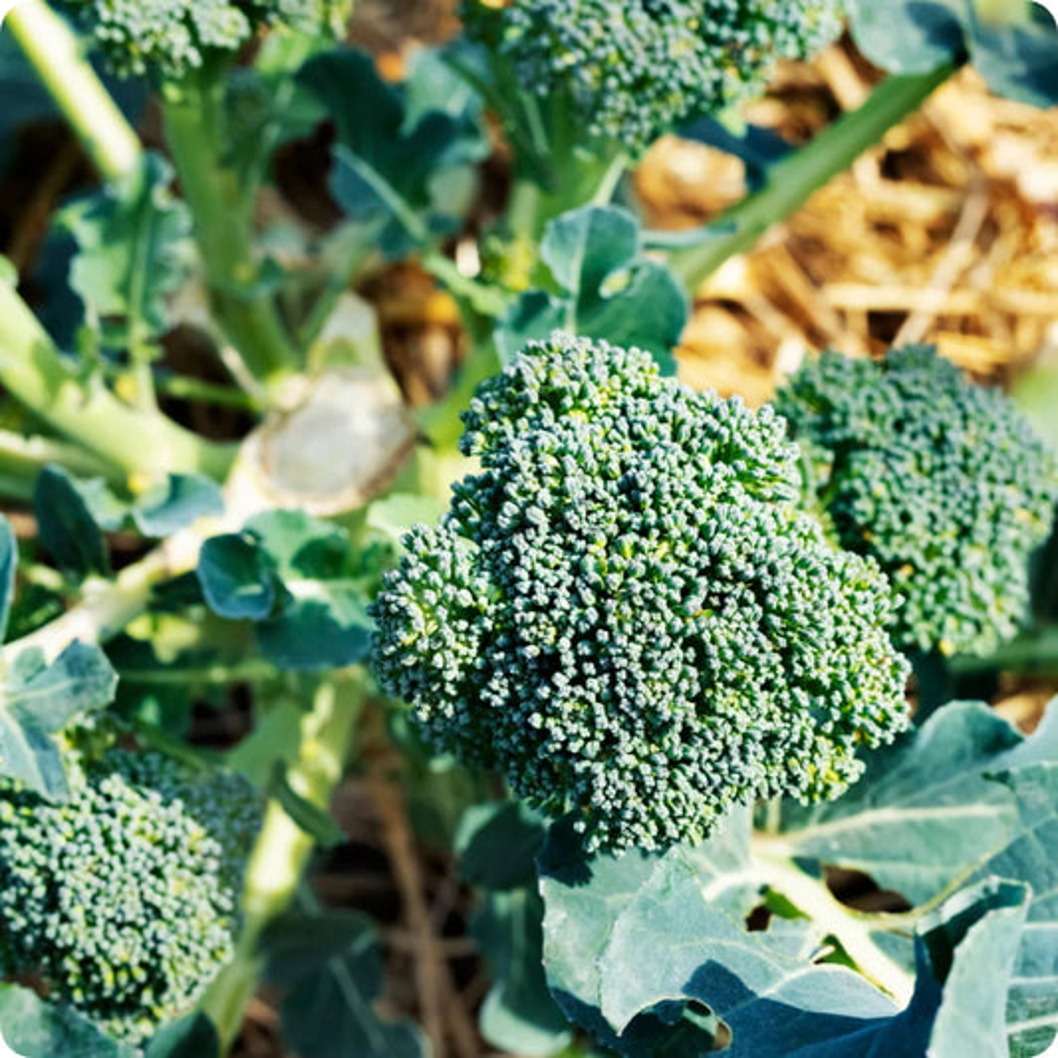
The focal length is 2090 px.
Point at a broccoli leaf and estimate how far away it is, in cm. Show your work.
Position in the image: (759, 975)
Edge pixels: (544, 939), (1005, 991)
Span in pixels = sqrt((1005 - 544)^2 + (991 - 939)^2) = 464 px
Actual span: about 8.4 cm
Distance from the camera = focal length * actual span / span in pixels = 2090 * 8.4 / 464 = 37.8 cm
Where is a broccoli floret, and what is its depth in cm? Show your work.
Position in the image: (636, 604)
Edge pixels: (465, 453), (850, 779)
Span in pixels = sqrt((850 - 465)^2 + (779 - 453)^2) = 504 px
Actual span: about 9.2 cm
Distance from the camera = focal length * actual span / span in pixels = 2090 * 9.2 / 504 = 38.2 cm
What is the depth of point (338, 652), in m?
0.434
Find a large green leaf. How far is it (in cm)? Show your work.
Position in the image: (924, 804)
Edge pixels: (800, 858), (1057, 725)
Span in pixels = sqrt((1057 - 800)^2 + (858 - 725)^2) = 289 px
Actual span: about 6.0 cm
Distance from the camera = focal length * actual span / span in pixels = 2090 * 6.0 / 289 = 43.4 cm
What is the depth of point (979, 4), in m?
0.505
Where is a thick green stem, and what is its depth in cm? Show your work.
Position in the image: (286, 844)
Edge pixels: (223, 1047), (350, 673)
Span in pixels = sqrt((350 - 223)^2 + (1047 - 673)^2) = 395 px
Actual span: about 9.3 cm
Distance from the camera = focal length * actual span / span in pixels = 2090 * 9.3 / 395 = 49.2 cm
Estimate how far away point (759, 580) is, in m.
0.377
